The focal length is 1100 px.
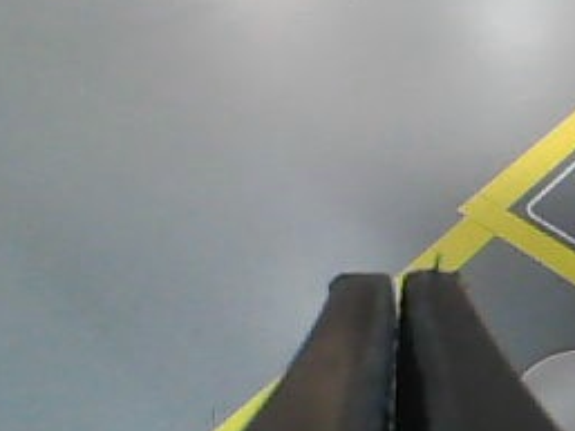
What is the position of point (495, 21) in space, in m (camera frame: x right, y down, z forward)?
(0.382, -0.356, 2.014)

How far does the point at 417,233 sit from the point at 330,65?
0.416m

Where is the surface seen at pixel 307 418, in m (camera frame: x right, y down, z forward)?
(0.002, 0.016, 0.090)

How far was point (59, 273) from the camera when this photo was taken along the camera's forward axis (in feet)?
4.971

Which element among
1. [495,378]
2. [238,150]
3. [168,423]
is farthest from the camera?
[238,150]

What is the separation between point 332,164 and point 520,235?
30.4cm

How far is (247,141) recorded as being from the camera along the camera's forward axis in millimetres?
1723

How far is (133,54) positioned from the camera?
73.88 inches

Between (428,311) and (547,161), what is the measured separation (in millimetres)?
1659

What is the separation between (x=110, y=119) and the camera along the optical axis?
5.734 feet

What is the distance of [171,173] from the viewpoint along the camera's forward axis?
1665mm

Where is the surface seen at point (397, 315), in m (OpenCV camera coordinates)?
(0.010, 0.010, 0.108)

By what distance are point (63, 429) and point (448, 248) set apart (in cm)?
55.9

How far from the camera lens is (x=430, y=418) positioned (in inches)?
3.52

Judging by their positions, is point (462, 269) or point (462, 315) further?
point (462, 269)

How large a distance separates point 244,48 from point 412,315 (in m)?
1.823

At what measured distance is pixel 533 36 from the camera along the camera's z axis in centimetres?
198.4

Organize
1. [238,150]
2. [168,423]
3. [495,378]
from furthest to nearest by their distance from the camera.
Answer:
[238,150] > [168,423] > [495,378]

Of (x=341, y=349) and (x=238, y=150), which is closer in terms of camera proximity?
(x=341, y=349)

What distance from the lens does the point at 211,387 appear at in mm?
1393

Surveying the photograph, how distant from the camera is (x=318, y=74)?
1862 mm

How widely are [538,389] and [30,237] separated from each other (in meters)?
0.698
